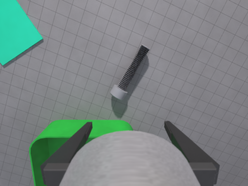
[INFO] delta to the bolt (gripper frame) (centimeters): 0.2 to the left / 2.9 up / 9.1 forward
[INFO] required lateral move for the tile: left
